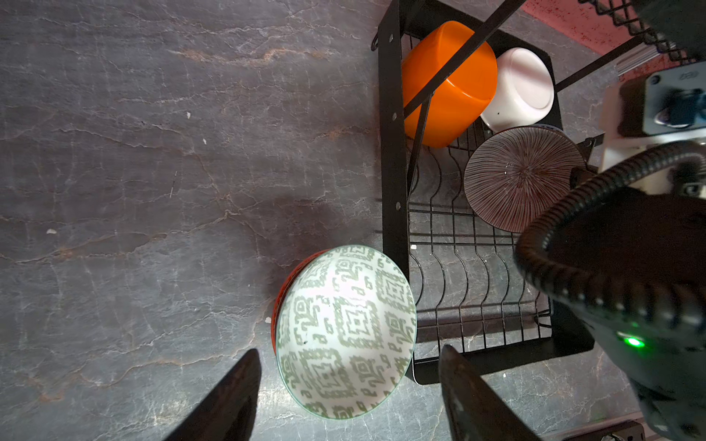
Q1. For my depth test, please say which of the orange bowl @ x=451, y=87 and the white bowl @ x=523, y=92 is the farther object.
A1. That's the white bowl.

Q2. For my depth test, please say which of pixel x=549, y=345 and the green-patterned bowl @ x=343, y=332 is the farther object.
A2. That's pixel x=549, y=345.

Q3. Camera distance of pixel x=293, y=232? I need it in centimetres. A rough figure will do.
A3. It's 27 cm away.

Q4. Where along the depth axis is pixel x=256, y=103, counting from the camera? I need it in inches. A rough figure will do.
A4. 11 in or so.

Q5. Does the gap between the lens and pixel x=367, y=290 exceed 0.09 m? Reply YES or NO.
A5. YES

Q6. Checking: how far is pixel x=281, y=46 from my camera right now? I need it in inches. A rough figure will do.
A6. 12 in.

